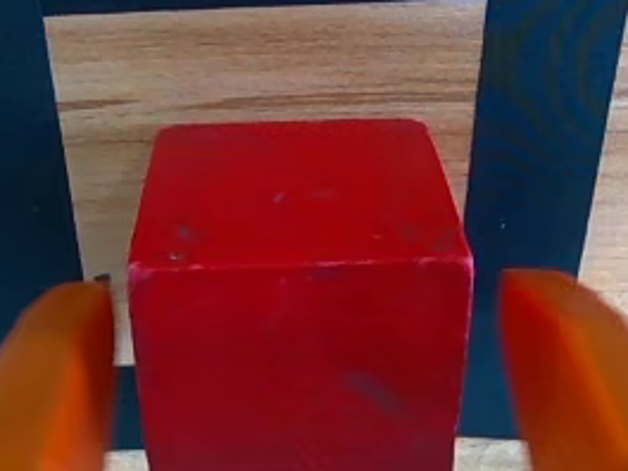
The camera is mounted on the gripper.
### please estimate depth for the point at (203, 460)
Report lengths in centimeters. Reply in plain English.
From the viewpoint of this photo, the point at (203, 460) is 11.8 cm away.

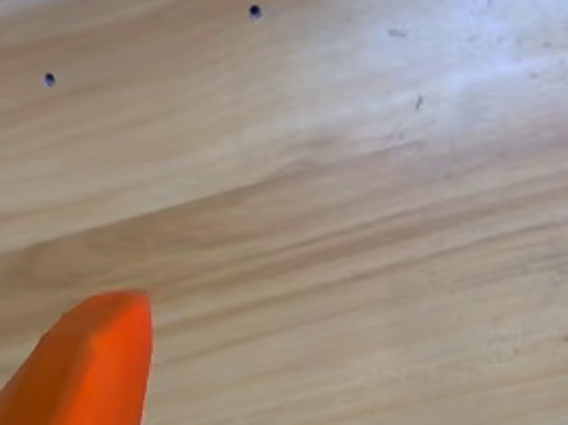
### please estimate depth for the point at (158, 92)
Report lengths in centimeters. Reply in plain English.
From the viewpoint of this photo, the point at (158, 92) is 26.8 cm away.

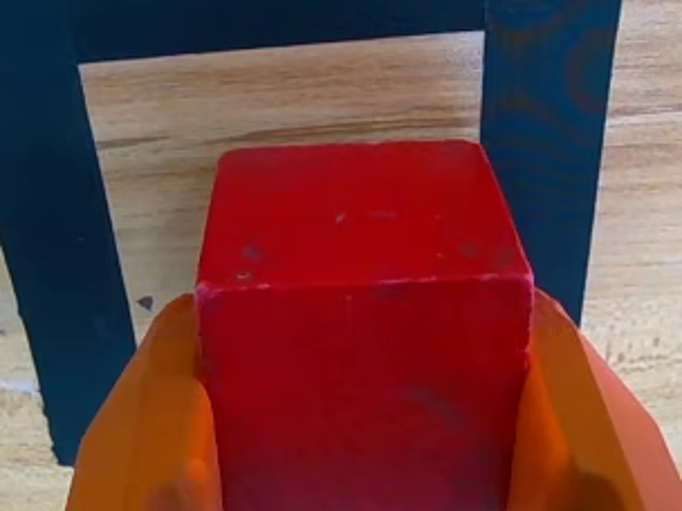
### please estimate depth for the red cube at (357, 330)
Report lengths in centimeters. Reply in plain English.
From the viewpoint of this photo, the red cube at (357, 330) is 10.6 cm away.

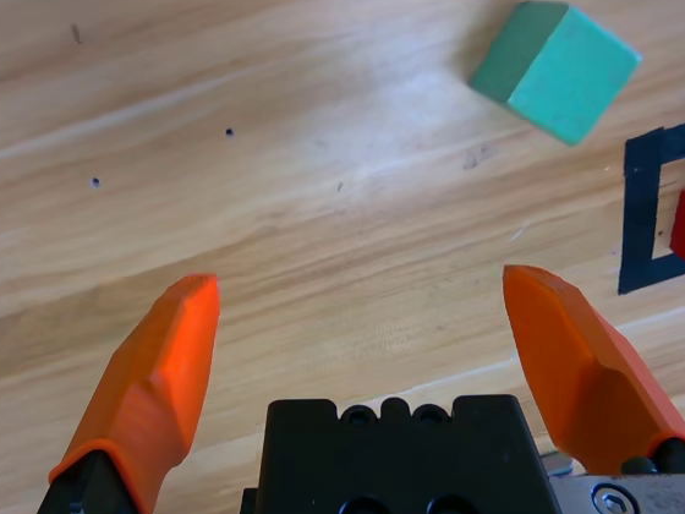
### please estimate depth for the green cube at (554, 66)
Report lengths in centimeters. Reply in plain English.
From the viewpoint of this photo, the green cube at (554, 66) is 18.4 cm away.

